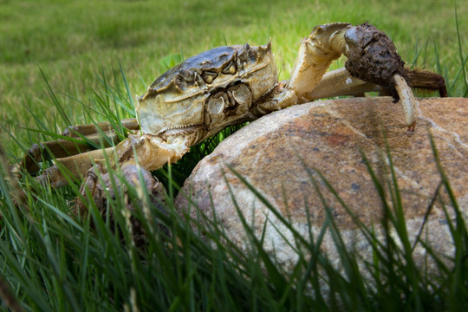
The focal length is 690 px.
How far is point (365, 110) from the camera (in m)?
0.326
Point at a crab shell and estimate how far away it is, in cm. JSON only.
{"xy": [207, 91], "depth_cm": 35.4}
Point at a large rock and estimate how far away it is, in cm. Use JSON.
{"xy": [345, 170], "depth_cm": 28.6}
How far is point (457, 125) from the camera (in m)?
0.308
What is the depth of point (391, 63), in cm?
30.2
